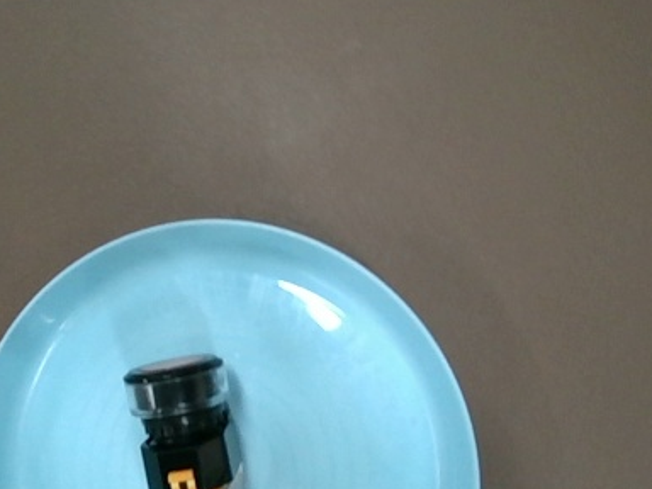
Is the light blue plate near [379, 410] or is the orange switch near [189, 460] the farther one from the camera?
The light blue plate.
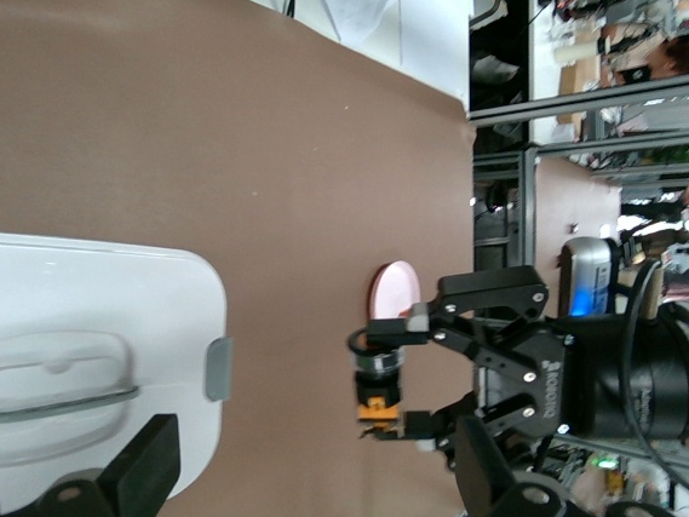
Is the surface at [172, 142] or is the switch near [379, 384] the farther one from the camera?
The surface at [172, 142].
